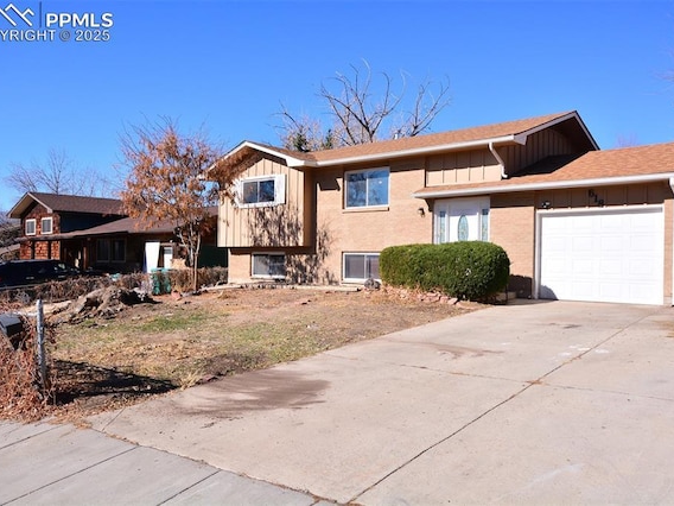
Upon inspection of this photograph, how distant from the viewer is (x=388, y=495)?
3789mm

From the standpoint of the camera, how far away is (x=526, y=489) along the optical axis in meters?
3.72

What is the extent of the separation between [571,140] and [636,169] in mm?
6092

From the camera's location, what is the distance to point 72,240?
118 ft

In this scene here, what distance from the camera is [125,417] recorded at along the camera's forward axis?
5.79 m

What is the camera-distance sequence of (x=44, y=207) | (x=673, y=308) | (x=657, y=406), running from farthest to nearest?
(x=44, y=207), (x=673, y=308), (x=657, y=406)

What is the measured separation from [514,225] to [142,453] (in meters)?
12.2

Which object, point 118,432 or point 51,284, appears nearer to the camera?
point 118,432

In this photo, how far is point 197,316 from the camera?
13.1m

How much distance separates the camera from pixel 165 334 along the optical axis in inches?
419

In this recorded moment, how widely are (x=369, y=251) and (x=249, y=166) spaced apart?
6.34m

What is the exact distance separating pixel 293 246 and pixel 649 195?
38.1 ft

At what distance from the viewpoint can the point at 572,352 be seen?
25.6ft

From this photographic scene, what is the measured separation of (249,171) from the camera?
70.8ft

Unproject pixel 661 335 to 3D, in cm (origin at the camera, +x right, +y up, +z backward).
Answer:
(518, -132, -877)

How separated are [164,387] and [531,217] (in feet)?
35.9

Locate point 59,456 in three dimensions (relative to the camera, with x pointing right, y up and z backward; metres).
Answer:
(-2.42, -1.78, -4.87)

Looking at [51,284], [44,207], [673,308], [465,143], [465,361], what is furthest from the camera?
[44,207]

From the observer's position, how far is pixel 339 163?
18.6 metres

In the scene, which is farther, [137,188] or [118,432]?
[137,188]

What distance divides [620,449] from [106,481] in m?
4.01

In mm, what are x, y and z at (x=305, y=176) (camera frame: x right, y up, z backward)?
(-1127, 2751, -19891)
